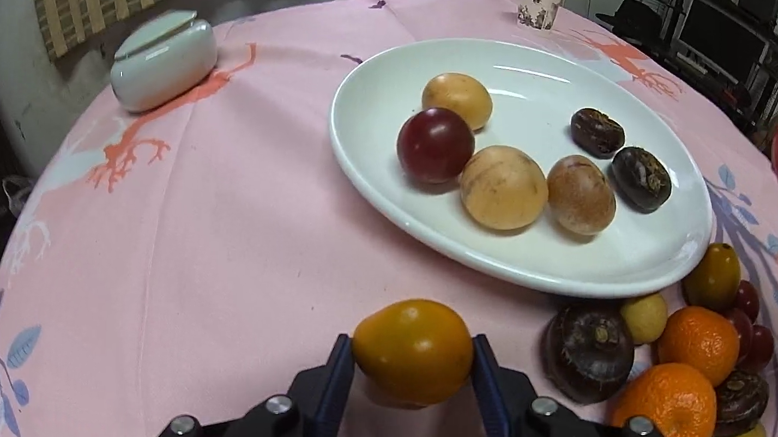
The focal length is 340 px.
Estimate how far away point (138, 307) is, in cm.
13.0
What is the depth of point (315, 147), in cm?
20.1
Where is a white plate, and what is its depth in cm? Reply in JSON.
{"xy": [525, 74], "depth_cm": 25.3}
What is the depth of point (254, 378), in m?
0.120
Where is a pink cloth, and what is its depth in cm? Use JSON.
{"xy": [193, 238], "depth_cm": 15.8}
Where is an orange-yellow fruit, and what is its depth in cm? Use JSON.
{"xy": [411, 352], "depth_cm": 10.0}
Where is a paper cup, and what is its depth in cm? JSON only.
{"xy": [540, 4], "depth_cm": 34.7}
